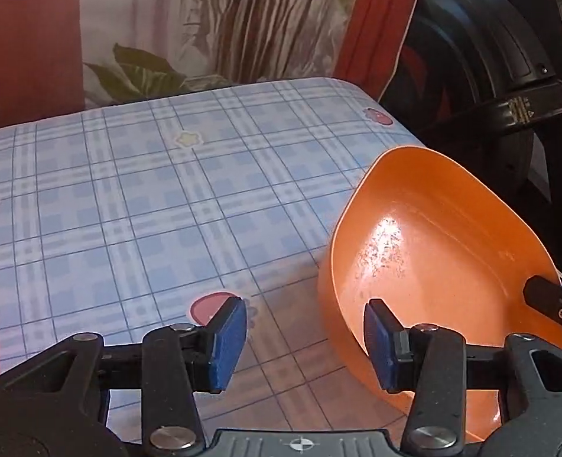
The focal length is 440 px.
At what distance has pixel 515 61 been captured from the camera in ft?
1.46

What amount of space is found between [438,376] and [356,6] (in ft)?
1.40

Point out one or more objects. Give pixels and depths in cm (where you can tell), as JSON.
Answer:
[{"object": "plate", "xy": [420, 252]}, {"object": "tablecloth", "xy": [122, 180], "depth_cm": 23.8}]

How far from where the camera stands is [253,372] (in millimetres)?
188

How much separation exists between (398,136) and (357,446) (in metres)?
0.29

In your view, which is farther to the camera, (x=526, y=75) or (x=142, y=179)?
(x=526, y=75)

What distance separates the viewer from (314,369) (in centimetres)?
19.4

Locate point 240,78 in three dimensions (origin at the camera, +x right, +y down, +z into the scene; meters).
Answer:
(-0.043, -0.152, 0.431)

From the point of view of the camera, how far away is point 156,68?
1.264ft

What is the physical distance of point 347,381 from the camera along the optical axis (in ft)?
0.64

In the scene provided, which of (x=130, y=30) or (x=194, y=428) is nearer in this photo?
(x=194, y=428)

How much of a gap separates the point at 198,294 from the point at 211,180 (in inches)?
2.91

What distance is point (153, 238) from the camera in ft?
0.71

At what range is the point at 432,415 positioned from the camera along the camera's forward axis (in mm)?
66

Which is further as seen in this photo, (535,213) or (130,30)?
(535,213)

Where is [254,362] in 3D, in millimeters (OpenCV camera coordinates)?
(-12, 59, 190)

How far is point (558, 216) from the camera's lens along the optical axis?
18.28 inches

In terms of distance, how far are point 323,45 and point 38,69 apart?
0.943 feet
